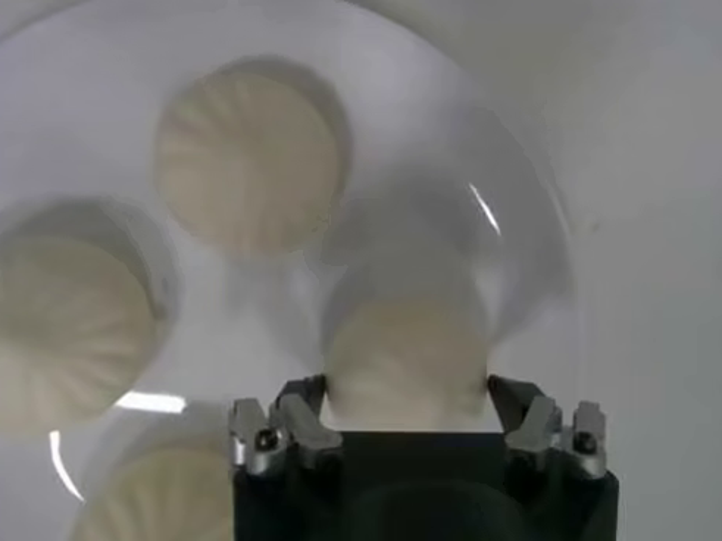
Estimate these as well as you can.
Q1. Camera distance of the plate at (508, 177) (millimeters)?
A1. 242

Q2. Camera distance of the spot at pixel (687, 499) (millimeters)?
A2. 275

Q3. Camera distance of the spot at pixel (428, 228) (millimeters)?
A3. 245

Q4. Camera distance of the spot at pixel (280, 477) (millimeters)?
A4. 144

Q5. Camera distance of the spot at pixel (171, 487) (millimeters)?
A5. 189

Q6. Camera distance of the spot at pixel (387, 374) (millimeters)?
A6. 231

